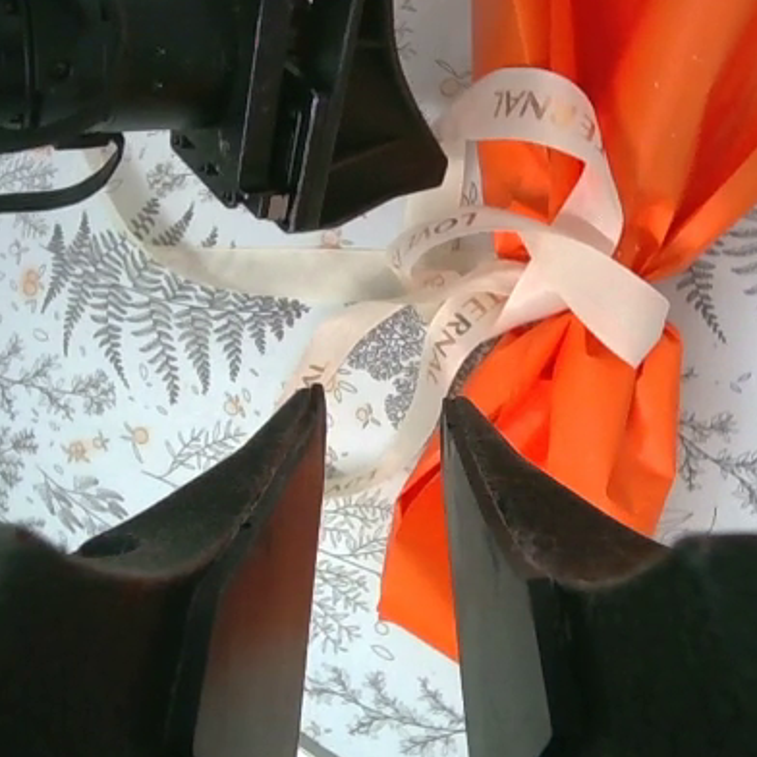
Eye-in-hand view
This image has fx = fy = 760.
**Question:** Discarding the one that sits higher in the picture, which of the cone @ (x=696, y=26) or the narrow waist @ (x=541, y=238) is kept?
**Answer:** the narrow waist

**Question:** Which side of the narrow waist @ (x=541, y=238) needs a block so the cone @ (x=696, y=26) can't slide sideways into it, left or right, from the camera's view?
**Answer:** right

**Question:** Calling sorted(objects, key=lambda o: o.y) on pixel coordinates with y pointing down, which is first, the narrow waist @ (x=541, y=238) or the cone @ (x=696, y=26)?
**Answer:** the cone

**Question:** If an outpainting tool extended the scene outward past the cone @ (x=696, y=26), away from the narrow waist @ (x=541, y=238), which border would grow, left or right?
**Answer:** right

